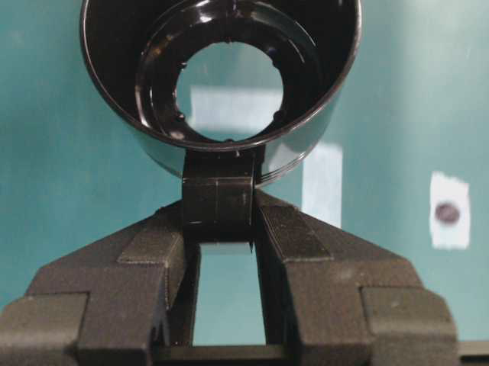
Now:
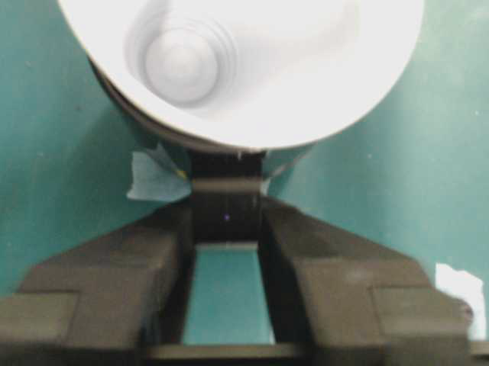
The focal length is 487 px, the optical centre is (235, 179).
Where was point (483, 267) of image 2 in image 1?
[466, 181]
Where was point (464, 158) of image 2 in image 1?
[453, 97]
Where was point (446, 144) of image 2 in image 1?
[439, 87]
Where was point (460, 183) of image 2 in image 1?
[449, 117]
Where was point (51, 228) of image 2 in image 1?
[132, 155]
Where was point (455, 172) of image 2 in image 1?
[446, 109]
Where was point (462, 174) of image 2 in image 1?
[451, 110]
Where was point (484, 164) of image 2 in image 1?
[469, 102]
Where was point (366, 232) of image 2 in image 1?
[374, 155]
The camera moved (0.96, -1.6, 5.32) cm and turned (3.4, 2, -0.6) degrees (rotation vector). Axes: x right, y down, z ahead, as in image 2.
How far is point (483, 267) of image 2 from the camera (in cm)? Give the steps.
Same point in image 1: (466, 181)
Lens distortion: small
Without the rotation = (466, 181) rotated by (-3.4, -2, 0.6) degrees = (446, 212)
Shift in y = 212 - 267 = -55 px
Pixels from centre = 212 - 179 = 33 px
Depth = (focal length * move down - pixels from centre * move ahead) / shift = (487 * (-1.6) - 33 * 5.32) / (-55) = (-779.2 - 175.56) / (-55) = -954.76 / (-55) = 17.4 cm
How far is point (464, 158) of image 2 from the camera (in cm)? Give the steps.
Same point in image 1: (453, 97)
Lens distortion: small
Without the rotation = (453, 97) rotated by (-3.4, -2, 0.6) degrees = (432, 130)
Shift in x = 432 - 464 = -32 px
Pixels from centre = 432 - 235 = 197 px
Depth = (focal length * move right - pixels from centre * move ahead) / shift = (487 * 0.96 - 197 * 5.32) / (-32) = (467.52 - 1048.04) / (-32) = -580.52 / (-32) = 18.1 cm
